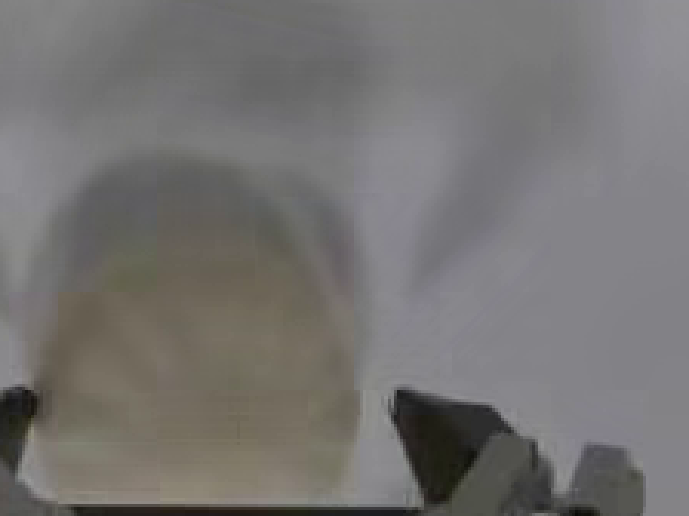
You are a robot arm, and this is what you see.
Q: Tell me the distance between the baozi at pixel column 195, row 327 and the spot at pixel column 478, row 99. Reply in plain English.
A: Somewhere around 9.4 cm.
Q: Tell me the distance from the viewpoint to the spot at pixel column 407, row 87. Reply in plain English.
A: I'd estimate 26.2 cm.
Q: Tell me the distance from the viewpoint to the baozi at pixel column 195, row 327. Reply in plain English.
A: Somewhere near 25.6 cm.
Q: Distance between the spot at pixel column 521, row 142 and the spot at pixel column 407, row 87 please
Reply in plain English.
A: Somewhere around 3.4 cm.
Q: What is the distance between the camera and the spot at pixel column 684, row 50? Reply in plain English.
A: Roughly 27.8 cm.
